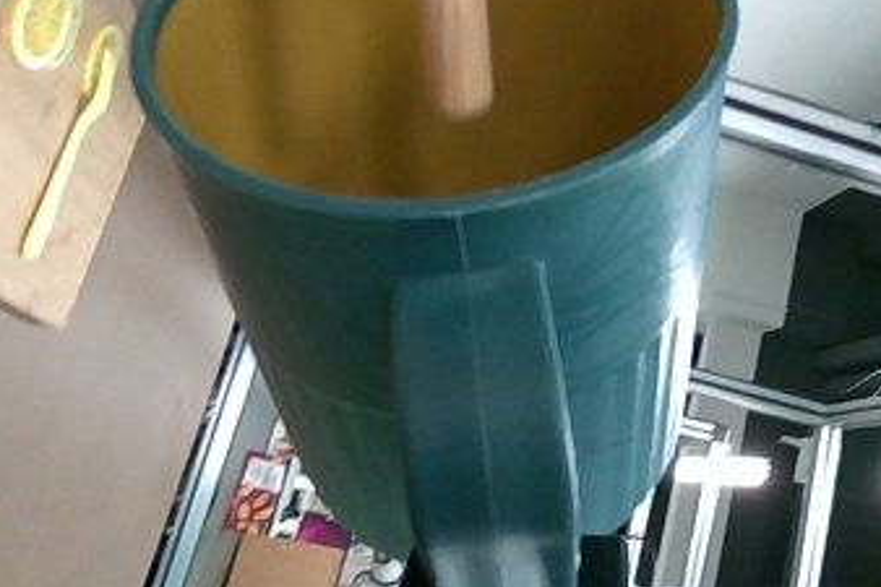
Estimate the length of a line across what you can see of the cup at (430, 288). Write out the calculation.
Physical span ≈ 6.6 cm
Opposite edges: (260, 364), (713, 163)
Apparent span = √((713 - 260)² + (364 - 163)²) = 496 px
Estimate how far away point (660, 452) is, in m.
0.162
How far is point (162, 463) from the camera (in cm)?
148.4
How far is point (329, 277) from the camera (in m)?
0.113
